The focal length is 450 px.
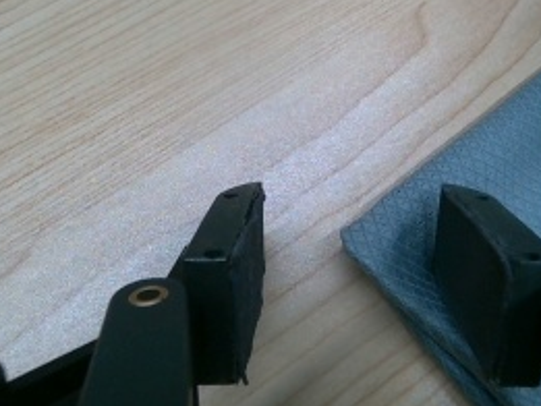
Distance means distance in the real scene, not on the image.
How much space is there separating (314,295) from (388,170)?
39 millimetres

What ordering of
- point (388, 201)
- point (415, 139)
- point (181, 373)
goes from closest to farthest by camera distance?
1. point (181, 373)
2. point (388, 201)
3. point (415, 139)

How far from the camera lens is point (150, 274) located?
111mm

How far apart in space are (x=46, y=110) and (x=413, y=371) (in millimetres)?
118

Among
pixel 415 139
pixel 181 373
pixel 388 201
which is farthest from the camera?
pixel 415 139

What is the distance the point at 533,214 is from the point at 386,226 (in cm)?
3.5

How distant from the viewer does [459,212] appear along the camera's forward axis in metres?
0.080

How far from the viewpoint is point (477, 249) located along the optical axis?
0.242 feet

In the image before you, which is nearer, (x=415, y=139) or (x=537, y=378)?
(x=537, y=378)

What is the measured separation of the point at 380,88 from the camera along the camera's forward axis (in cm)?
13.0

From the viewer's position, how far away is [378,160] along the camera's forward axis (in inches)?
4.75

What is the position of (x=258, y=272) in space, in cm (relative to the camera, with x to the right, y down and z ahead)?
(-0.2, 1.4, 8.9)

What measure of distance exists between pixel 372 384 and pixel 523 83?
0.098 metres

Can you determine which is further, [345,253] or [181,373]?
[345,253]

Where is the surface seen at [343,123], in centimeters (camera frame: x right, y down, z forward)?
(2.1, -2.3, 12.6)

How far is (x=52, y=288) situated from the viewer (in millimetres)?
110

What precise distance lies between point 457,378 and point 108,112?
4.42 inches

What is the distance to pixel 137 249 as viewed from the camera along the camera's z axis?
0.372ft

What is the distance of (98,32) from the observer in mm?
141

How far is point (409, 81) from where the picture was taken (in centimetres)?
13.0

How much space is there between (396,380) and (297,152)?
6.2 cm

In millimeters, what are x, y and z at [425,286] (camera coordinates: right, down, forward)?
(32, 17, 91)

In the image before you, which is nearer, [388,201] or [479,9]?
[388,201]
